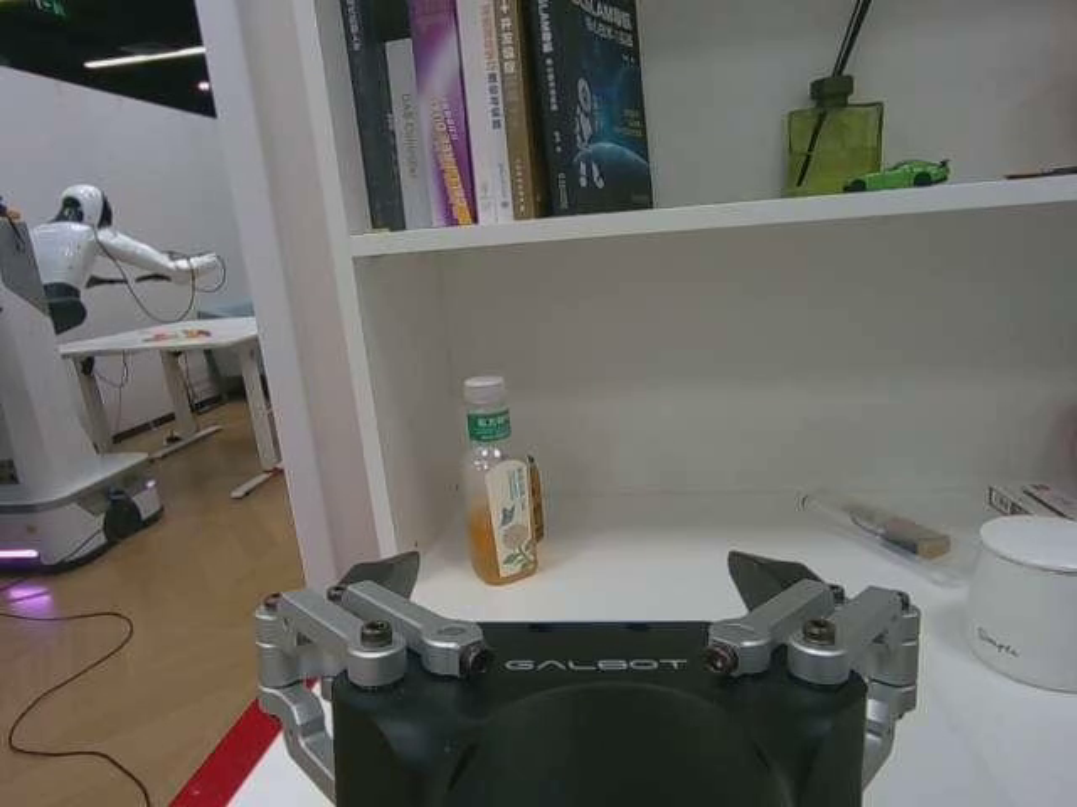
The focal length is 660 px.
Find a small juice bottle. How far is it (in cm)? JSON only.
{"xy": [495, 474], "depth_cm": 60.8}
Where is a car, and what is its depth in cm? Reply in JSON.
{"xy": [911, 172], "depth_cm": 52.1}
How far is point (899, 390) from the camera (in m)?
0.743
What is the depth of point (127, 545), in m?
2.596
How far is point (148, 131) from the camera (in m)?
4.433
